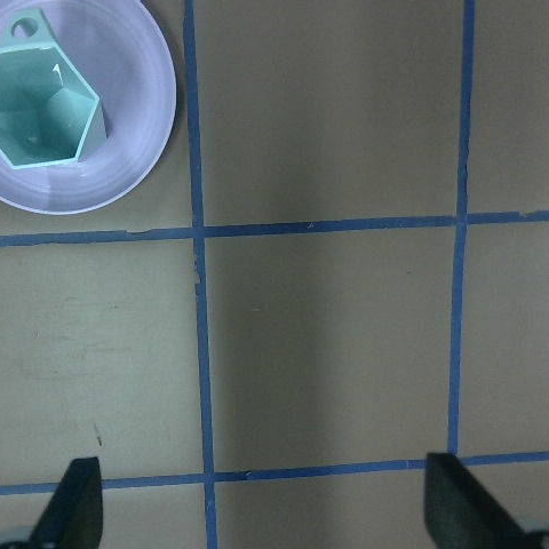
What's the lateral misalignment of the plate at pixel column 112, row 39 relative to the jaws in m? 0.103 to the left
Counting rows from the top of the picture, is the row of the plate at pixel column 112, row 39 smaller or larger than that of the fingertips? smaller
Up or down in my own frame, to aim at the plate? up
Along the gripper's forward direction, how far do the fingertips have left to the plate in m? 0.308
